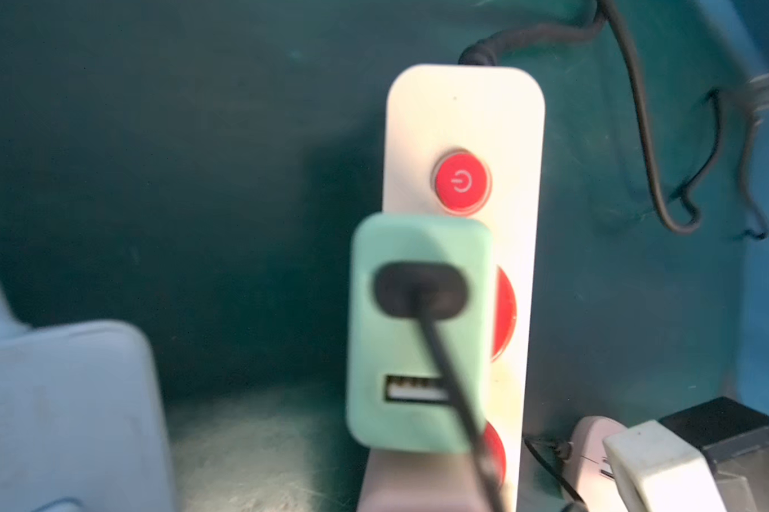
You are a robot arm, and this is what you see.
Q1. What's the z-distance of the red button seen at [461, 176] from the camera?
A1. I'd say 0.098 metres.

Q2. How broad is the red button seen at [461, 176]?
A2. About 0.014 metres across.

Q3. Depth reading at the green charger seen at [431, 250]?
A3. Roughly 0.069 metres.

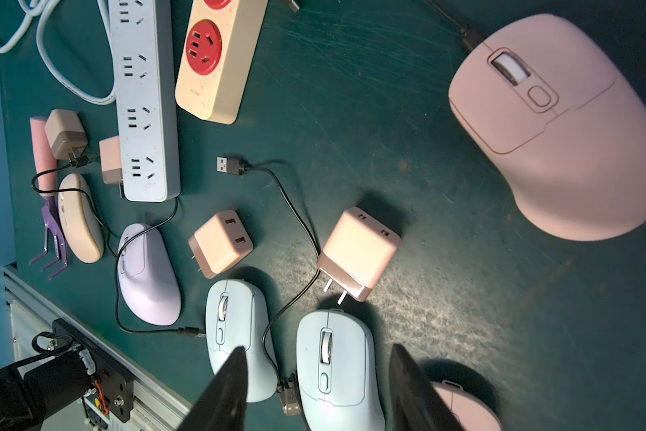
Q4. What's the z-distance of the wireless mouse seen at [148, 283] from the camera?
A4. I'd say 0.290 metres.

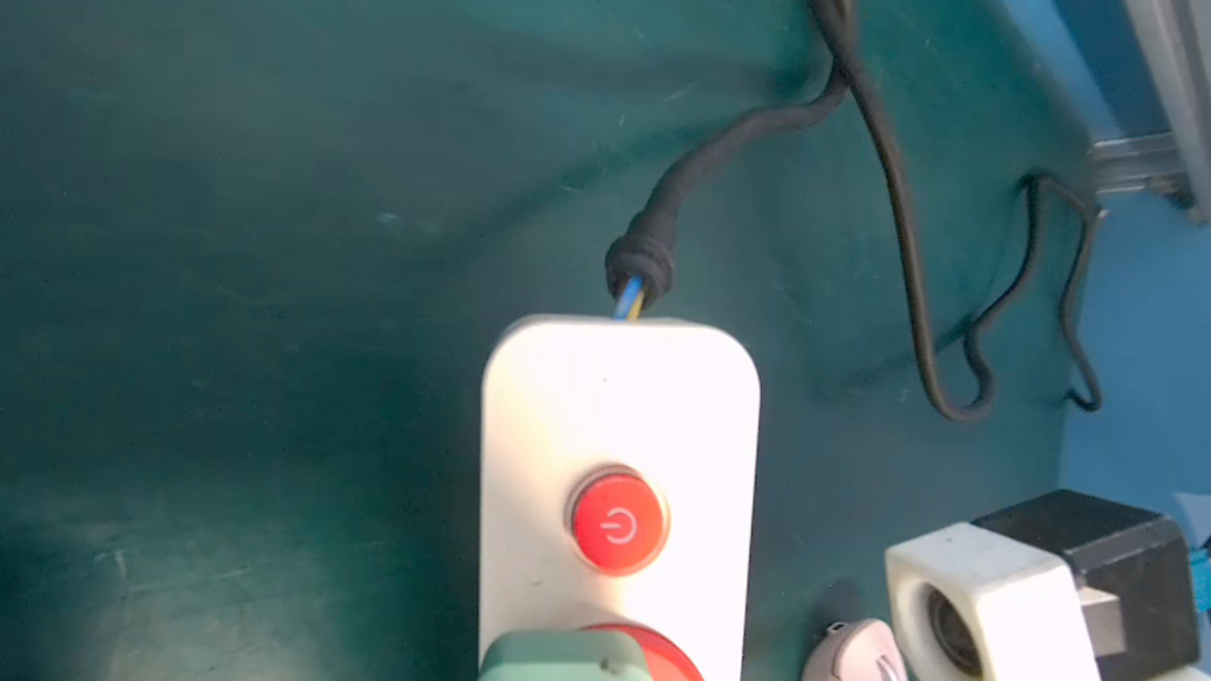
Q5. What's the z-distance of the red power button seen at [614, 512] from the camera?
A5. I'd say 0.106 metres.

